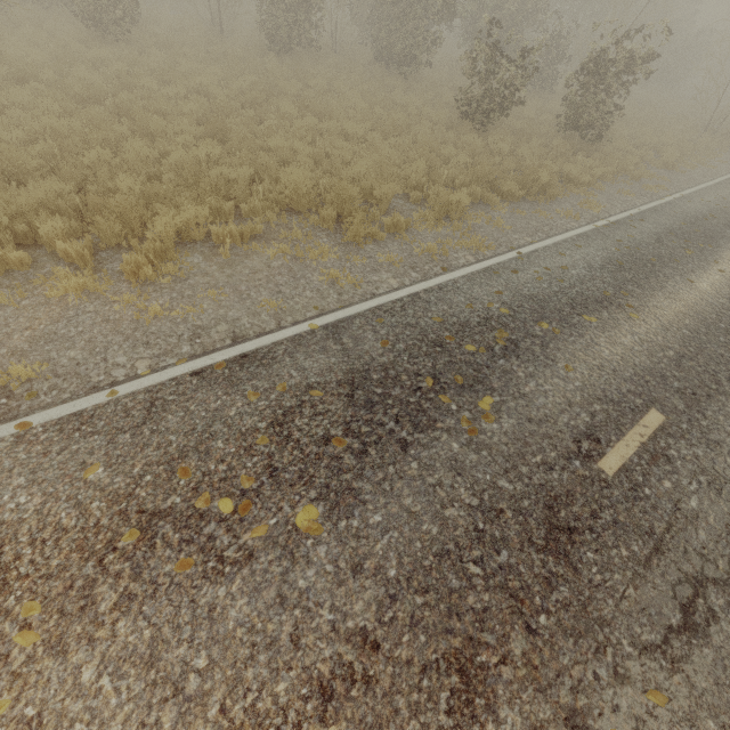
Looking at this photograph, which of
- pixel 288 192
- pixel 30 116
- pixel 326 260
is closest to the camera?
pixel 326 260

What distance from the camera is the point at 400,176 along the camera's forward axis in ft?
31.5

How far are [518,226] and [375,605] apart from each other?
8.59 m

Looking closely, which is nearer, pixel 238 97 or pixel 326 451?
pixel 326 451

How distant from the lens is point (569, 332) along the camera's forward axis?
224 inches

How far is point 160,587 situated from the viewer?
2.75 meters

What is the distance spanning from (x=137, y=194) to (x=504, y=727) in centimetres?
875

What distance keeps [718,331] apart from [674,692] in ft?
19.7

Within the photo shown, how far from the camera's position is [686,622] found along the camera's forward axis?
3.12m

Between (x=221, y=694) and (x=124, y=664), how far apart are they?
0.68 meters

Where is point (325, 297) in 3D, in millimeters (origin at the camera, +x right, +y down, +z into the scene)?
(-624, -1076, 5785)

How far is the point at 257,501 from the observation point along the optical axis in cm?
329

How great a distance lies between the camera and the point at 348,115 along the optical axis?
41.9 ft

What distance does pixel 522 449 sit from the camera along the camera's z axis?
406 cm

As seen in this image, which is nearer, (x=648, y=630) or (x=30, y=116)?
(x=648, y=630)

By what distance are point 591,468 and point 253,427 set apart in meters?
3.70

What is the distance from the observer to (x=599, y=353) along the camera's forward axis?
5434mm

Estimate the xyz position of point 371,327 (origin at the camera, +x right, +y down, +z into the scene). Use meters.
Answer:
(0.09, -0.53, 5.20)

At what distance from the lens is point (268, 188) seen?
789 cm

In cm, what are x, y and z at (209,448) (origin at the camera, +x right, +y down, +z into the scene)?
(-153, 82, 359)

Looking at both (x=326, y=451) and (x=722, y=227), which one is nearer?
(x=326, y=451)

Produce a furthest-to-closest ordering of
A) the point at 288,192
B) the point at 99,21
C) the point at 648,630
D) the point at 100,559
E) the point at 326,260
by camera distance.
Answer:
1. the point at 99,21
2. the point at 288,192
3. the point at 326,260
4. the point at 648,630
5. the point at 100,559

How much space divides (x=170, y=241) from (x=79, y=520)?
439 cm
